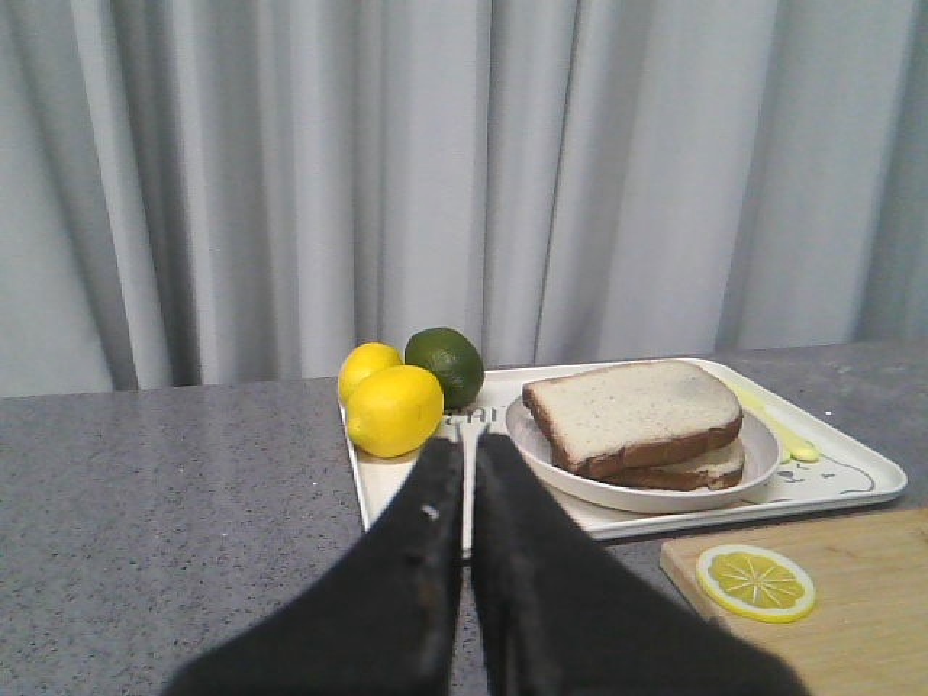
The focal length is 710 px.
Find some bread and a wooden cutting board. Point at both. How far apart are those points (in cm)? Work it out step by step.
Bread: at (614, 419), depth ≈ 49.1 cm
Wooden cutting board: at (862, 641), depth ≈ 33.5 cm
Offset across the image ≈ 11.6 cm
Depth offset = 49.1 − 33.5 = 15.6 cm
Distance = √(offset across the image² + depth offset²) = √(11.6² + 15.6²) = 19.4 cm
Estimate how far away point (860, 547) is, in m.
0.407
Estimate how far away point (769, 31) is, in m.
0.717
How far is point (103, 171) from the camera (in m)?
0.609
